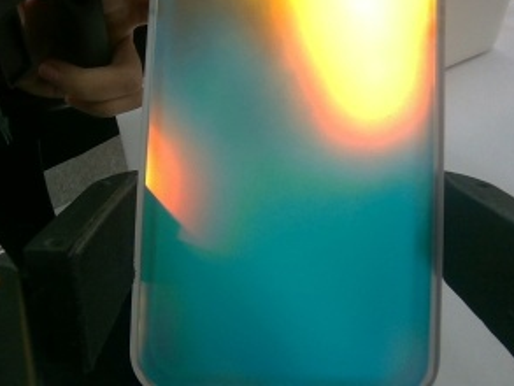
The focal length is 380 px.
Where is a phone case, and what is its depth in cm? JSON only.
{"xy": [285, 297], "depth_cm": 8.1}
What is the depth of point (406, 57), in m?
0.08
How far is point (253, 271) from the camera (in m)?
0.08
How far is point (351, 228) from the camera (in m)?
0.08
